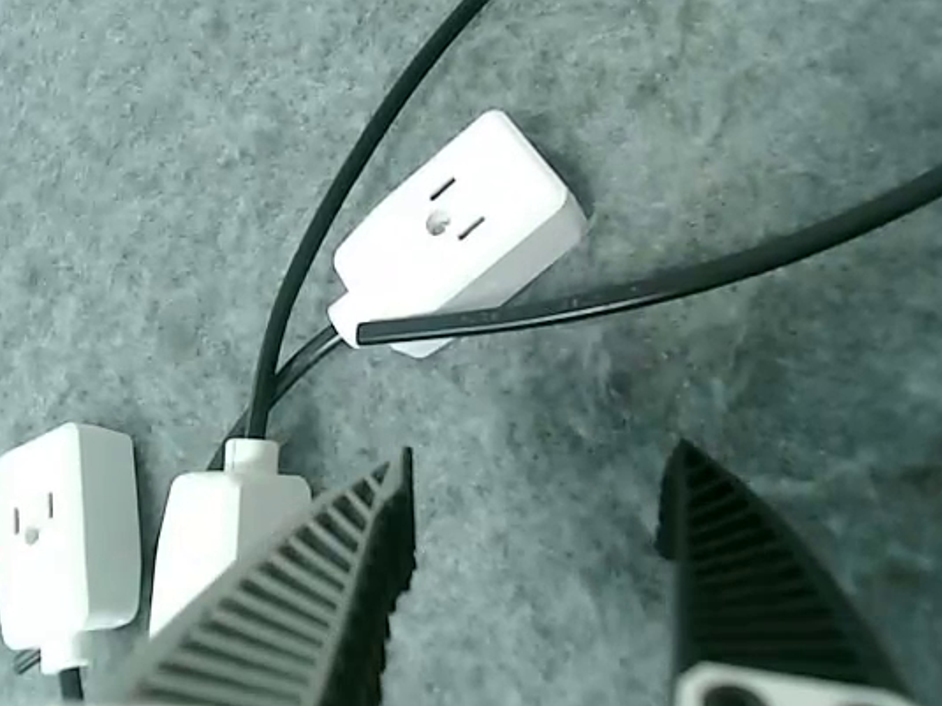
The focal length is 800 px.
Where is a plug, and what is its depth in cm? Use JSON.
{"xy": [483, 219], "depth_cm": 16.1}
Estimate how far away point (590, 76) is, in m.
0.178
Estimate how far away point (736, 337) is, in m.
0.150
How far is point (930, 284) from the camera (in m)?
0.141
